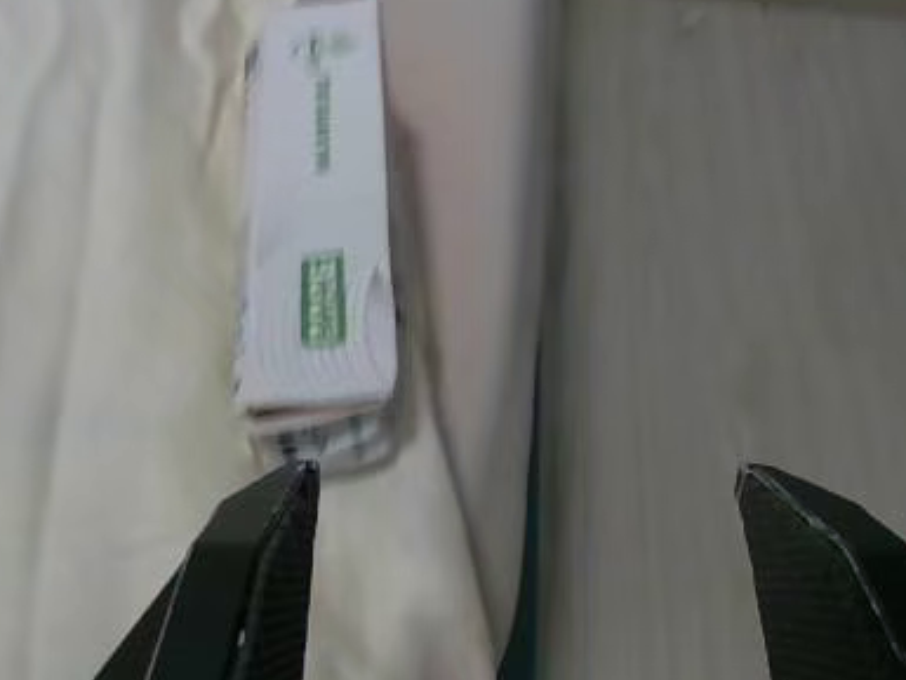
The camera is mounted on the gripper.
> Jaw opening for the white carton at (318, 356)? Tell me briefly.
3.1cm
